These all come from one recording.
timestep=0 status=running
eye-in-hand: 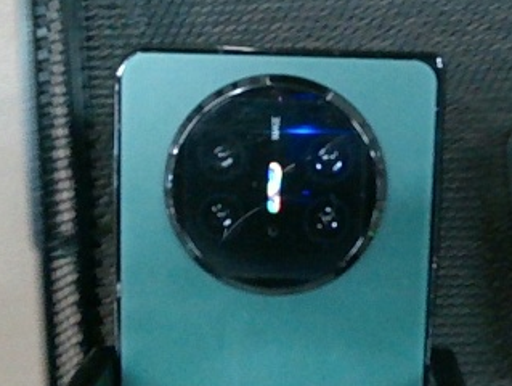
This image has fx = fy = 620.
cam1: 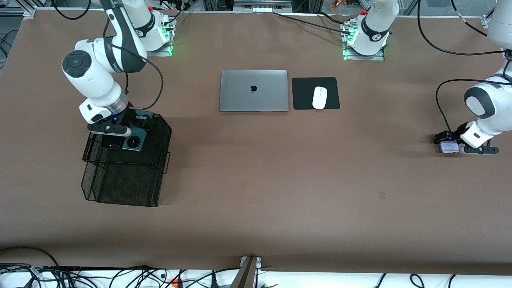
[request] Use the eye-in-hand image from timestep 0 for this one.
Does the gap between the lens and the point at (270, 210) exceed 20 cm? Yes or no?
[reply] no
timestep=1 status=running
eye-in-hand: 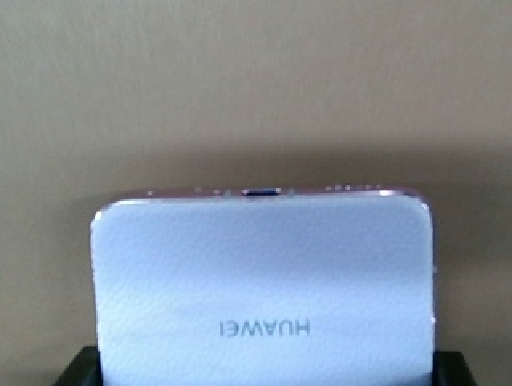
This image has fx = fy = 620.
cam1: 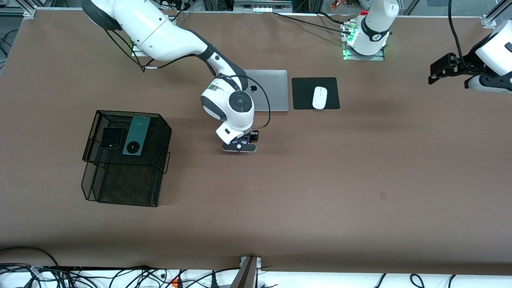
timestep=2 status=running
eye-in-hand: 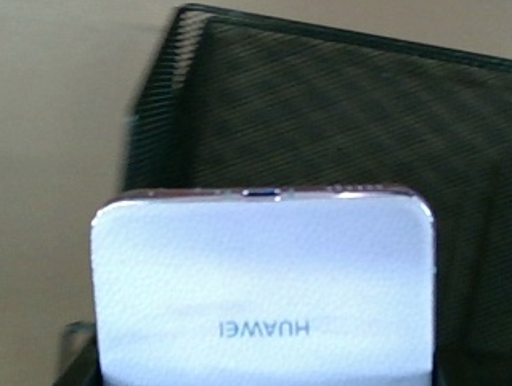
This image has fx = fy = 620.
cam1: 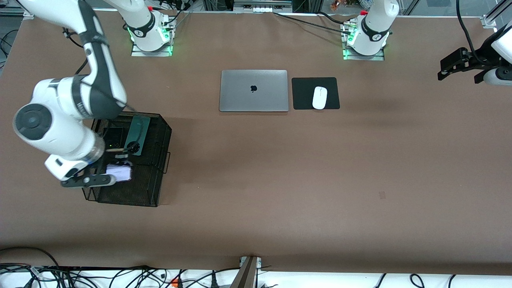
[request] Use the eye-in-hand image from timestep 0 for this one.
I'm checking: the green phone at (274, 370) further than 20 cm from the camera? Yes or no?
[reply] no
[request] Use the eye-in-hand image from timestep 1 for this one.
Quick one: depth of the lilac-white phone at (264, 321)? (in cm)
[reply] 13.1 cm
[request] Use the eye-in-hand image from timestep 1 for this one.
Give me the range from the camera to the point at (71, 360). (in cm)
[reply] 14.9 cm
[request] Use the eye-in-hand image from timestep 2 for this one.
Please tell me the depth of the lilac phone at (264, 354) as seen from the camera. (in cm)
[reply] 13.4 cm
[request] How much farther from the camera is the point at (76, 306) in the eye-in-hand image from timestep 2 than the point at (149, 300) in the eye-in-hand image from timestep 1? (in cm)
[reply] 26.3 cm
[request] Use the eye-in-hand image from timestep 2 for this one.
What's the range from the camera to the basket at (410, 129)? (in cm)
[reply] 35.9 cm
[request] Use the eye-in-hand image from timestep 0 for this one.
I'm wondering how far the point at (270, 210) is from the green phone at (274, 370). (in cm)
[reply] 3.8 cm
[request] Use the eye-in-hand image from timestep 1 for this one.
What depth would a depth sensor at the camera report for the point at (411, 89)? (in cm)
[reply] 14.5 cm
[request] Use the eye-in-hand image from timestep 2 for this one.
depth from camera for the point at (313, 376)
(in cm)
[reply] 13.4 cm
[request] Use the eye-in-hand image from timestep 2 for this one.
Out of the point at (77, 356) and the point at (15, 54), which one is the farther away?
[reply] the point at (15, 54)
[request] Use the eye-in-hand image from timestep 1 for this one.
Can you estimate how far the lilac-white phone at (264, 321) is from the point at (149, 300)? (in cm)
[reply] 2.4 cm
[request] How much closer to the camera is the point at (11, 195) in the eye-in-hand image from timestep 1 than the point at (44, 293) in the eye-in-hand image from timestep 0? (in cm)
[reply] 2.6 cm
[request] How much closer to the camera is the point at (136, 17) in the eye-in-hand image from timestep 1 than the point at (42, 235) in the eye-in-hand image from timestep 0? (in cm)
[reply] 4.0 cm
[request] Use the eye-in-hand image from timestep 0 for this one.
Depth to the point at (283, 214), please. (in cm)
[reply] 13.8 cm
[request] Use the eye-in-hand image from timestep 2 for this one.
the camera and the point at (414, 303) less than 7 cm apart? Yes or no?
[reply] no
